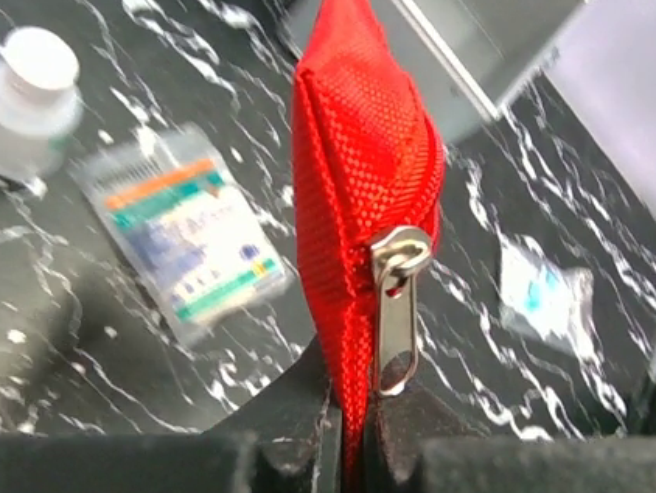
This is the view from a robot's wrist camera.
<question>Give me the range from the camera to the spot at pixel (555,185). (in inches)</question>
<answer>25.6 in</answer>
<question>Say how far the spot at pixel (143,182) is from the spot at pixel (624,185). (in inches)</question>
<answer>23.1 in</answer>
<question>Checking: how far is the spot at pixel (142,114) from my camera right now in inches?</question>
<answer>16.4 in</answer>
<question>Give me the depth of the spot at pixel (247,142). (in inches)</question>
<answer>17.9 in</answer>
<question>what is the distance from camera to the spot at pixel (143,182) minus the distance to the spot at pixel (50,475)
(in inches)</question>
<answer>14.4 in</answer>
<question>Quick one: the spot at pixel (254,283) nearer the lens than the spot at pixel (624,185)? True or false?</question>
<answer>True</answer>
